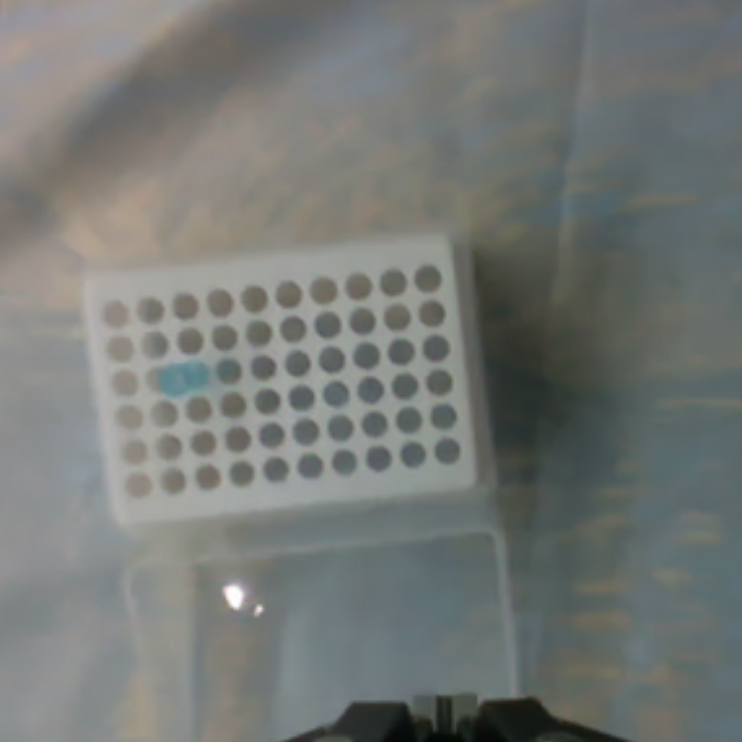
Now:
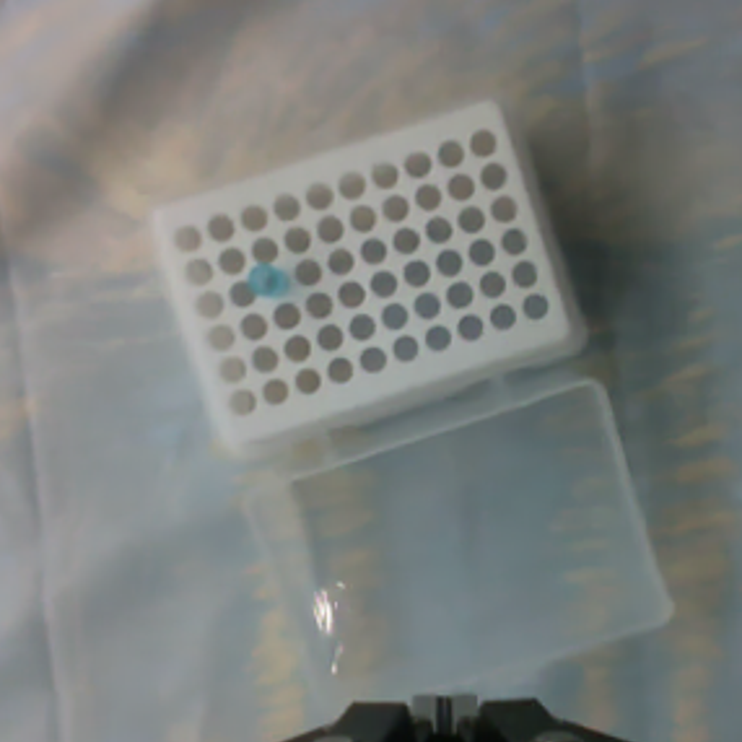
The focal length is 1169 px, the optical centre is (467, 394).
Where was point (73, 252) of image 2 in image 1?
[20, 282]
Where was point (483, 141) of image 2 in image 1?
[428, 276]
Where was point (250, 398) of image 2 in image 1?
[147, 482]
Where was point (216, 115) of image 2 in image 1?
[186, 174]
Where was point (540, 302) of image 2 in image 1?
[453, 447]
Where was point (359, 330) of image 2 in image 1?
[268, 438]
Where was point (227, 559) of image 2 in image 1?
[113, 610]
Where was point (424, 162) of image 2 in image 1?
[365, 285]
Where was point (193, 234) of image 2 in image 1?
[121, 311]
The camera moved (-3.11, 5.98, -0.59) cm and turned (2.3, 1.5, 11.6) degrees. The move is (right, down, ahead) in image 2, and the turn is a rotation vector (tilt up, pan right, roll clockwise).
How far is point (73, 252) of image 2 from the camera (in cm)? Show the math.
Same point in image 1: (20, 282)
Lens distortion: small
Corrected for the turn = (20, 282) rotated by (-2.3, -1.5, -11.6) degrees = (-23, 424)
Parallax in y = 424 - 252 = 172 px
Pixels from centre = 424 - 394 = 30 px
Depth = (focal length × move down - pixels from centre × move ahead) / parallax = (1169 × 5.98 - 30 × (-0.59)) / 172 = (6990.62 - (-17.7)) / 172 = 7008.32 / 172 = 40.7 cm
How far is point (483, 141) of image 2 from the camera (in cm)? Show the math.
Same point in image 1: (428, 276)
Lens distortion: small
Corrected for the turn = (428, 276) rotated by (-2.3, -1.5, -11.6) degrees = (380, 336)
Parallax in y = 336 - 141 = 195 px
Pixels from centre = 336 - 394 = -58 px
Depth = (focal length × move down - pixels from centre × move ahead) / parallax = (1169 × 5.98 - (-58) × (-0.59)) / 195 = (6990.62 - 34.22) / 195 = 6956.4 / 195 = 35.7 cm
